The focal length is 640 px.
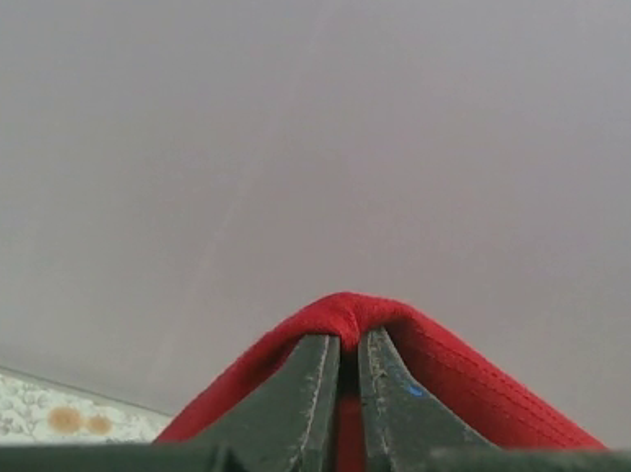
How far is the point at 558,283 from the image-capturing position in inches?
30.83

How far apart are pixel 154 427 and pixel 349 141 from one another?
0.460m

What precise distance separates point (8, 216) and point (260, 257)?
0.277 meters

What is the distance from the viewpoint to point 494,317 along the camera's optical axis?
81.1 centimetres

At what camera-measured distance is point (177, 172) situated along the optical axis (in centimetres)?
69.5

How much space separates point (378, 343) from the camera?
12.5 centimetres

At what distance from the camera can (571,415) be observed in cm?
91.2

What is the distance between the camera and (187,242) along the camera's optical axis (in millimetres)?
743

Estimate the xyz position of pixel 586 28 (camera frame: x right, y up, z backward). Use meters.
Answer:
(0.265, 0.203, -0.617)

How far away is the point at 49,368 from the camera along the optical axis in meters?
0.837

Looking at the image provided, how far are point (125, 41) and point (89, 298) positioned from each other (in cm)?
31.8

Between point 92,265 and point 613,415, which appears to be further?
point 613,415

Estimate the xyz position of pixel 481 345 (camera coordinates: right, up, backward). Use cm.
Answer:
(22.0, -14.5, -83.5)

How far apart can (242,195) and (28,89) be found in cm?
23.3

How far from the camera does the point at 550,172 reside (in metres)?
0.702

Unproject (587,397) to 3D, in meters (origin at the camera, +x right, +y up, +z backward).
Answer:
(0.392, -0.233, -0.891)

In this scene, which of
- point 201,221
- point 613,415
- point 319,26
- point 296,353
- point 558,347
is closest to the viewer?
point 296,353

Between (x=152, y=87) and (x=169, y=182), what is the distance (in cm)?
10.5

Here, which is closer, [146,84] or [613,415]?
[146,84]

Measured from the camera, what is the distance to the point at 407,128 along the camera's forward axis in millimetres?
672

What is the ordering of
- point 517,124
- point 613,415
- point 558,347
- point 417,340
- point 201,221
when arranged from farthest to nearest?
1. point 613,415
2. point 558,347
3. point 201,221
4. point 517,124
5. point 417,340

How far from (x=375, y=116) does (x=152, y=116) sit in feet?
0.739

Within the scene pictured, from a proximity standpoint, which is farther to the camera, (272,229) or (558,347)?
(558,347)
